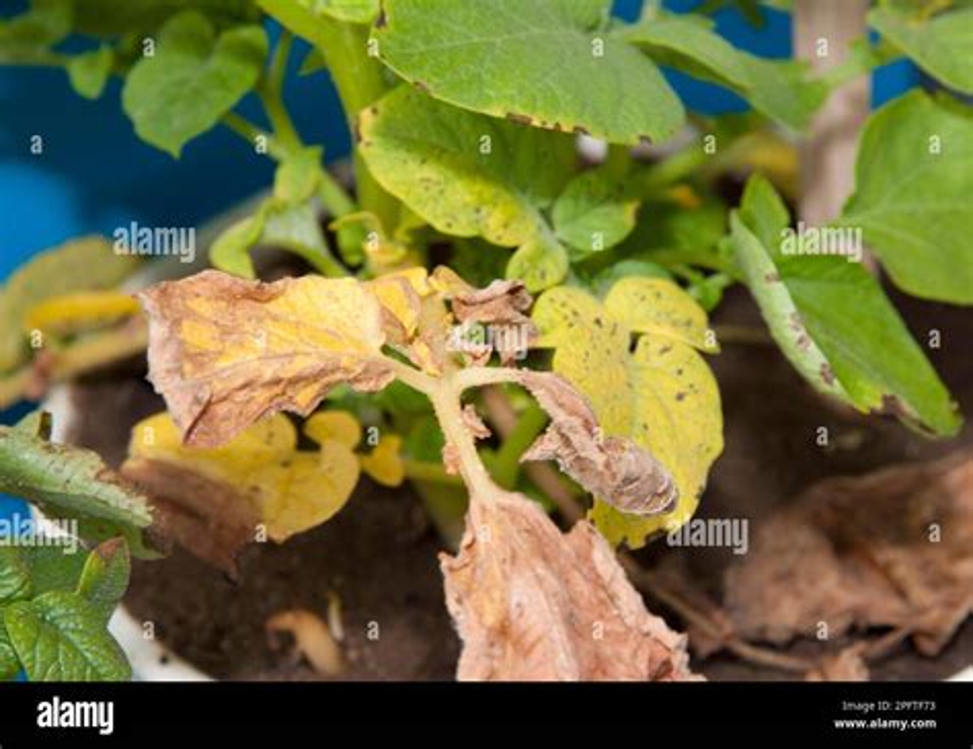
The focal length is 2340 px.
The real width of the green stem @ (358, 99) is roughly 0.010 m.
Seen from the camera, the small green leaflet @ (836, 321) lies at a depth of 0.526 m.
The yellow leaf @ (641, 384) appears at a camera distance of 0.493 m.
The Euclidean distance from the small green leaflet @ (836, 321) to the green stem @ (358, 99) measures 0.120 m.
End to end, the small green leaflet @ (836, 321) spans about 0.068 m.
